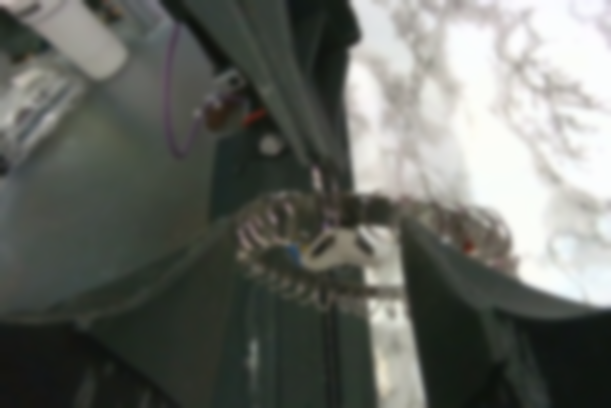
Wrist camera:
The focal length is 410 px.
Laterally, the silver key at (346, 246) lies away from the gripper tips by 12 millimetres to the right.
